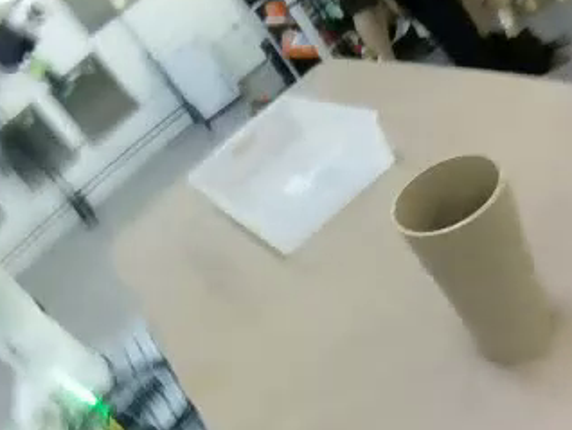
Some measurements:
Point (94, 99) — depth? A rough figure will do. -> 4048 millimeters.
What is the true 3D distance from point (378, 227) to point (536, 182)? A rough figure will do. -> 191 millimeters.
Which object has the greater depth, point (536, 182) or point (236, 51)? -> Point (236, 51).
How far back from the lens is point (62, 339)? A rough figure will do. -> 1018 millimeters.
